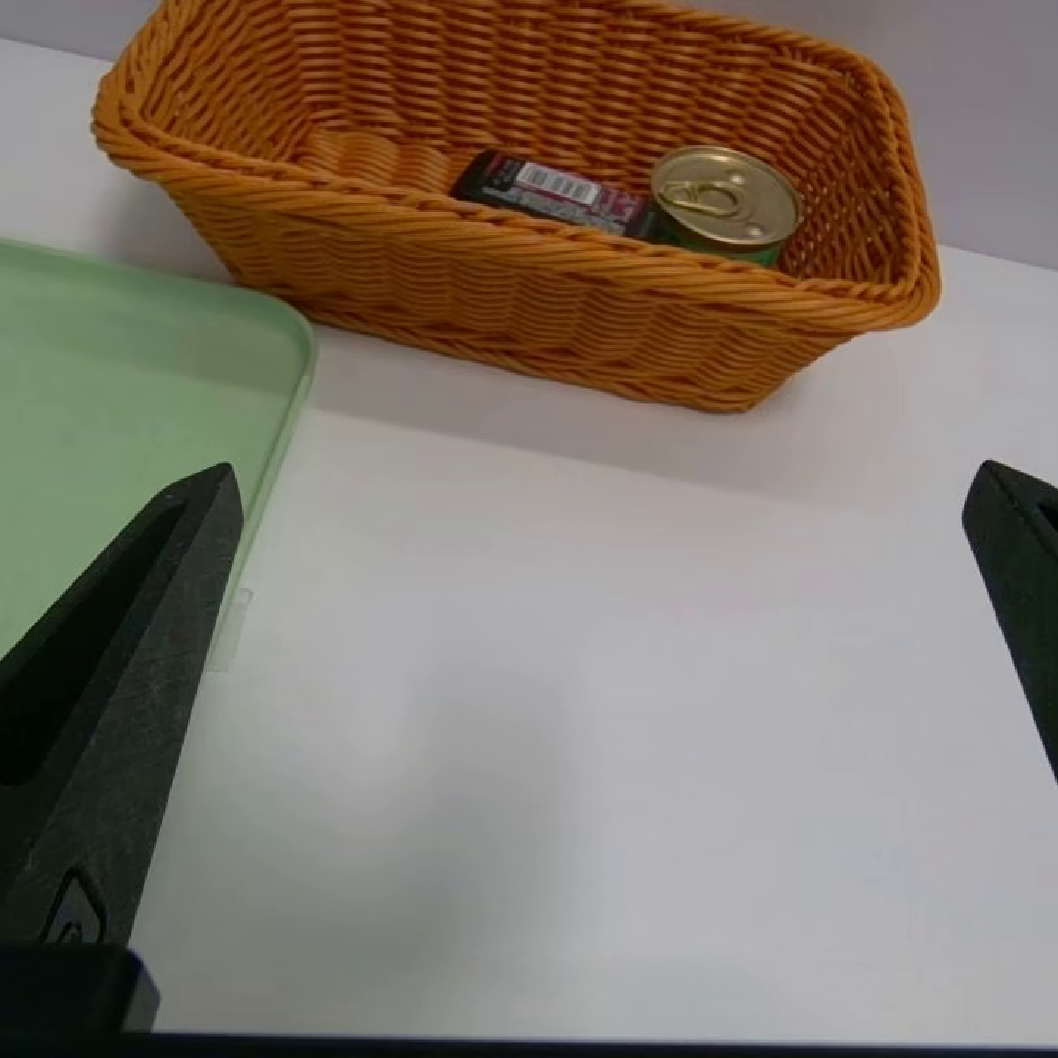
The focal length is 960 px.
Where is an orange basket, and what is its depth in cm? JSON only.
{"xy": [304, 112], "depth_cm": 44.4}
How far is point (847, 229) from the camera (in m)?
0.387
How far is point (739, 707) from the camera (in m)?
0.314
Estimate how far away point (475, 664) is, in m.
0.308
